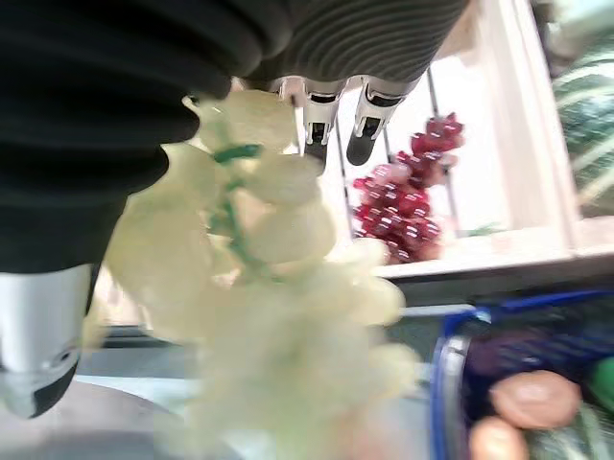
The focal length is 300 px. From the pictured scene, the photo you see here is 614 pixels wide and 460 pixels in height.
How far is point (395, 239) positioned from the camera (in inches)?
16.26

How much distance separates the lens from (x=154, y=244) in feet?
0.280

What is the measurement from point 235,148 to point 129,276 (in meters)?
0.049

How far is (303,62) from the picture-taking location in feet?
0.255

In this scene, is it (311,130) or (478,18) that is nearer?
(311,130)

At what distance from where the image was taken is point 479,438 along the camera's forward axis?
1.292 ft

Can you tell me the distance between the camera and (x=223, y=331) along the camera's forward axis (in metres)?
0.101

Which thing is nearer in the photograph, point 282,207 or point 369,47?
point 369,47

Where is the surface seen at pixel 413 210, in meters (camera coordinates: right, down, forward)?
(0.166, -0.048, 0.410)

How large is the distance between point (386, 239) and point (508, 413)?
0.915ft

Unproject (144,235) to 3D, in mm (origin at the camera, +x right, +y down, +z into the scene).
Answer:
(-40, -3, 84)

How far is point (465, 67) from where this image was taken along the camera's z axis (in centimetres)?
44.5

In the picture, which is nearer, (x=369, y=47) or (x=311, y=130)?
(x=369, y=47)

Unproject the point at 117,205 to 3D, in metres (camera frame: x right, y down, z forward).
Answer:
(-0.038, -0.009, 0.068)

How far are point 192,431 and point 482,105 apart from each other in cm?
52.0

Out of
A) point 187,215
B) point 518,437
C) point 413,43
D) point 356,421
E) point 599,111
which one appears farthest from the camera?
point 518,437

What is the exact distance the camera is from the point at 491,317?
1.236ft

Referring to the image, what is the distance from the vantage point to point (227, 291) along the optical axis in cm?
10.4

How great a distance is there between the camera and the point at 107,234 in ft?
0.245

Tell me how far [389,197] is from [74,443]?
412mm

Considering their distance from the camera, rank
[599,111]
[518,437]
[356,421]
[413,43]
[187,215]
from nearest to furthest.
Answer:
1. [413,43]
2. [187,215]
3. [356,421]
4. [599,111]
5. [518,437]

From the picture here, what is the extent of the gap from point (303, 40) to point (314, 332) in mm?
85
